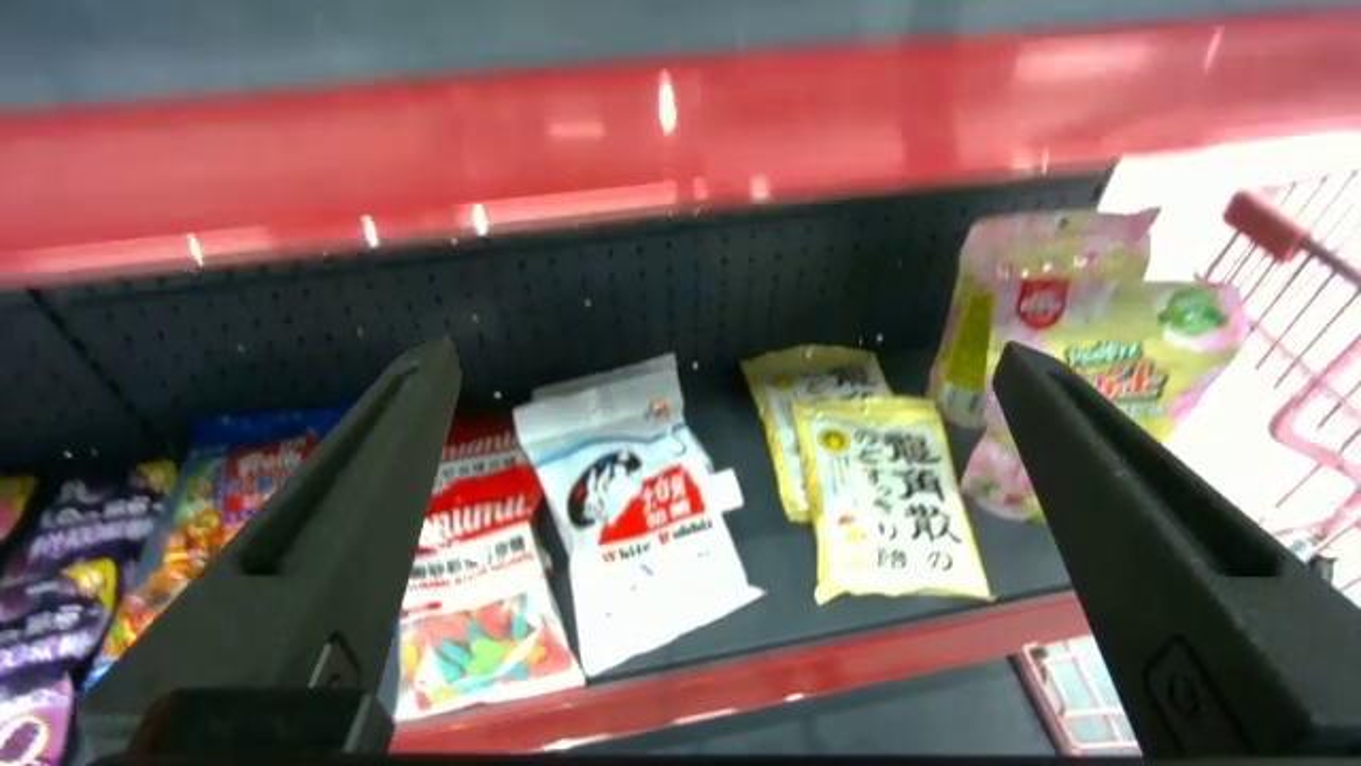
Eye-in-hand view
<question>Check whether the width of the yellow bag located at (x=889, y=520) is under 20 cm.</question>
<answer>yes</answer>
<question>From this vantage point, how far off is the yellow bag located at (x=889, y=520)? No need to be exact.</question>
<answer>The depth is 55 cm.</answer>
